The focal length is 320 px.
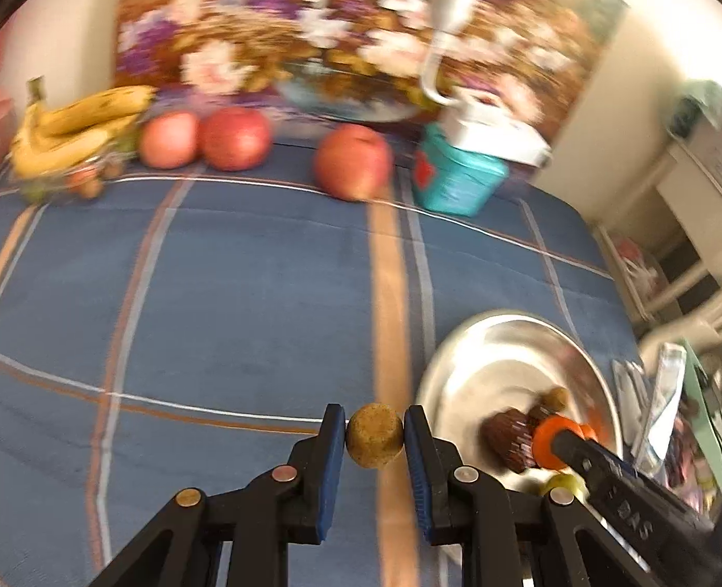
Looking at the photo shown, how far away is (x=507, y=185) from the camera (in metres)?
0.40

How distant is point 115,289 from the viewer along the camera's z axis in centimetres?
20.1

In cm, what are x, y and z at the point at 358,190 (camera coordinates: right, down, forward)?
(-0.3, -9.8, 29.3)

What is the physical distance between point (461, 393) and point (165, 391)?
0.22 m

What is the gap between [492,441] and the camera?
0.20 m

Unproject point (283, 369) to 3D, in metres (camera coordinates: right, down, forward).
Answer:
(-0.053, 0.051, 0.206)

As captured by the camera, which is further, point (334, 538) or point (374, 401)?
point (374, 401)

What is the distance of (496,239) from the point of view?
347mm

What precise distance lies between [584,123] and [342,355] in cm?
50.5

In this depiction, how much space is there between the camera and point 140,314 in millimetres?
197

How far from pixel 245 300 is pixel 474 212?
0.936 ft

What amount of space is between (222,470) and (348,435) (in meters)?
0.11

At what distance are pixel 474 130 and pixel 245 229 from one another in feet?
0.75

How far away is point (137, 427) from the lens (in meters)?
0.16

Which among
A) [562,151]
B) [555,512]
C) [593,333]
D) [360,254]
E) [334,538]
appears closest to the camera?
[555,512]

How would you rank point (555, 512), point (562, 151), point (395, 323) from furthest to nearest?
point (562, 151) > point (395, 323) > point (555, 512)

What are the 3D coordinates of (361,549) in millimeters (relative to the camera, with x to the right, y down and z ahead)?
(-1, 160, 152)

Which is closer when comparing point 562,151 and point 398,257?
point 398,257

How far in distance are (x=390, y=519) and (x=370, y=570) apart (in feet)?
0.13

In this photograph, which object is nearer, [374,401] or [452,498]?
[452,498]

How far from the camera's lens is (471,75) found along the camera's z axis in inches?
11.26

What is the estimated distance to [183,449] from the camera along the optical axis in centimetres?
16.0

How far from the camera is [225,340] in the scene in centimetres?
20.6
